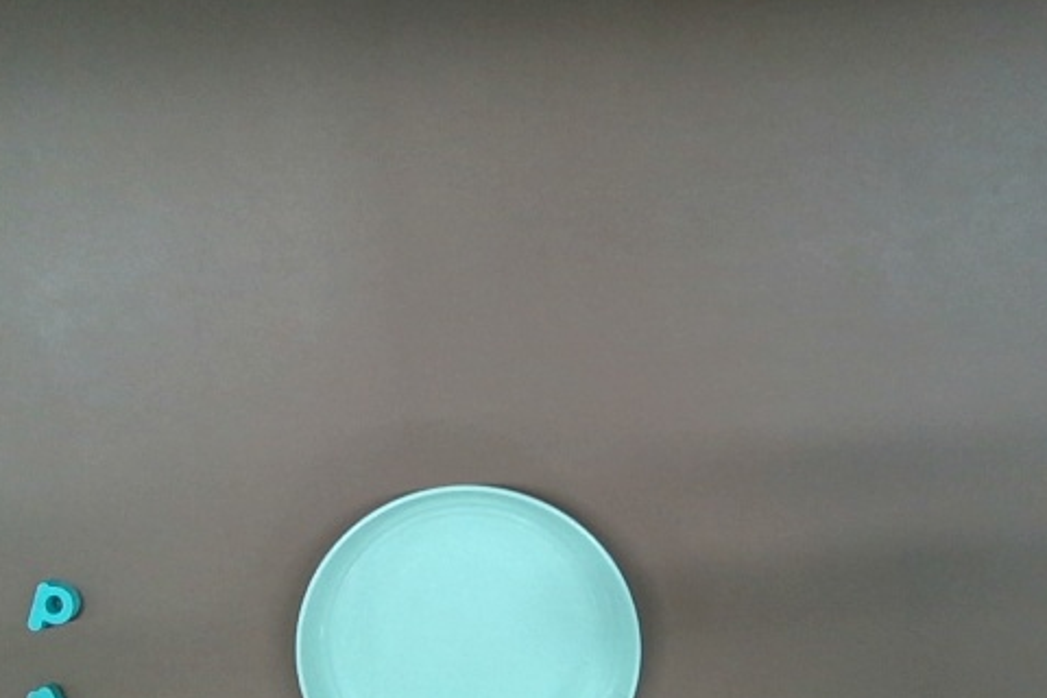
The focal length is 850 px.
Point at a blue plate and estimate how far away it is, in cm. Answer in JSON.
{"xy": [470, 648], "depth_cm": 50.7}
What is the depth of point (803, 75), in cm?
46.3
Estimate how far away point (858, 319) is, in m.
0.48
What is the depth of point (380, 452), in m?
0.50
